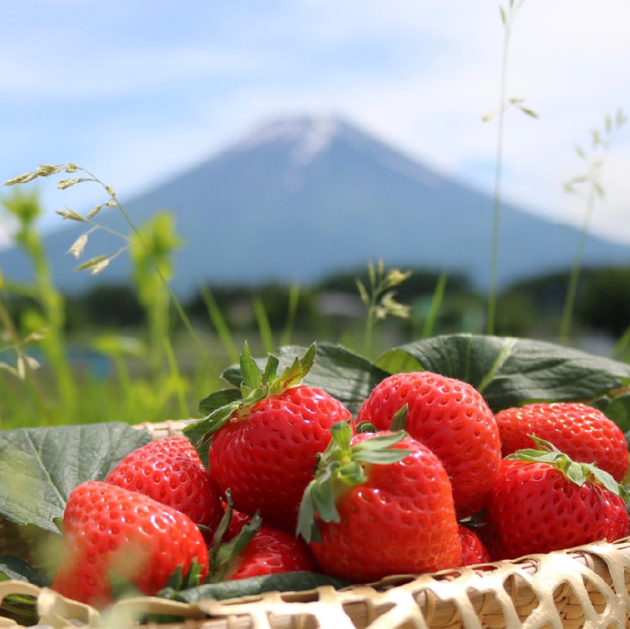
Query: How far off is the strawberry leaf at [258, 586] from whoever took this picture? A rough figure will do.
Result: roughly 10 in
Query: Could a parallel gripper set to 2.2 in close around the strawberry at [268, 438]? Answer yes or no.
Result: yes
Query: So how far away from us is the green calyx at [249, 392] in this picture? A rough figure will do.
Result: roughly 11 in
